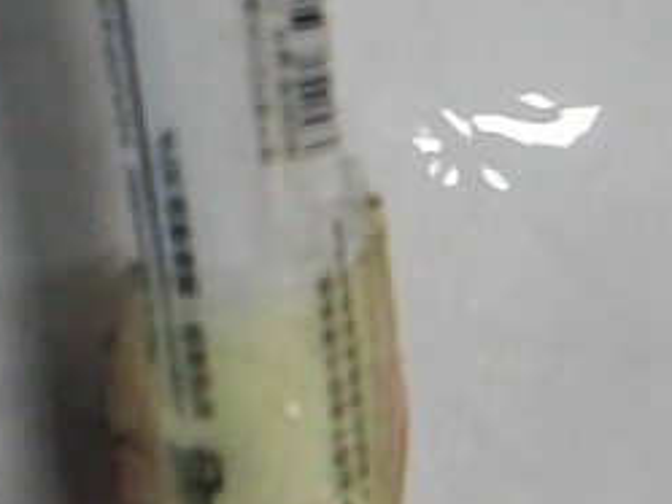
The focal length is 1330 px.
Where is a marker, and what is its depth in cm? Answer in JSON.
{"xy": [260, 408], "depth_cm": 9.9}
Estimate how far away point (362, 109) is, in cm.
12.8
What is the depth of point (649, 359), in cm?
15.8
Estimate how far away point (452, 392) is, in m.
0.142
